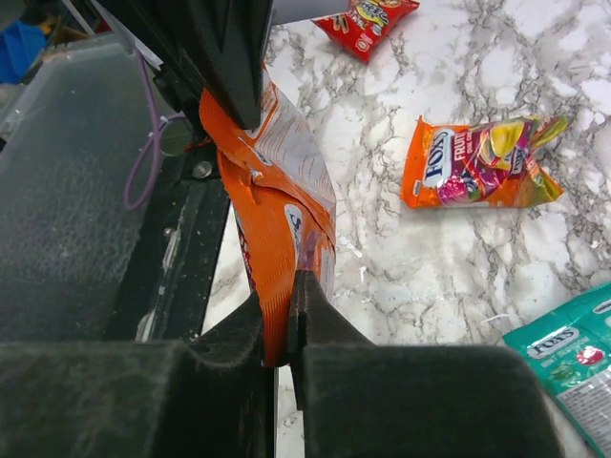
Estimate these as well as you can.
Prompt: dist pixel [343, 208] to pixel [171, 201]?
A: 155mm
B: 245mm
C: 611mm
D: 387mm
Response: B

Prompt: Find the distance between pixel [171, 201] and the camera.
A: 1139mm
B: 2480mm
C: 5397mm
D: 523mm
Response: D

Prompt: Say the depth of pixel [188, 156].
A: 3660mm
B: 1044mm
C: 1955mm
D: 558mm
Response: D

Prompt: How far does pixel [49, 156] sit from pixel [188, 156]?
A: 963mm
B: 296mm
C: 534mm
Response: B

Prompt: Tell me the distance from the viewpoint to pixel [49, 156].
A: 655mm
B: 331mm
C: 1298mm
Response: A

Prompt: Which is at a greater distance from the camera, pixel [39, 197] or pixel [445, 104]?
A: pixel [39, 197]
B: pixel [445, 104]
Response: A

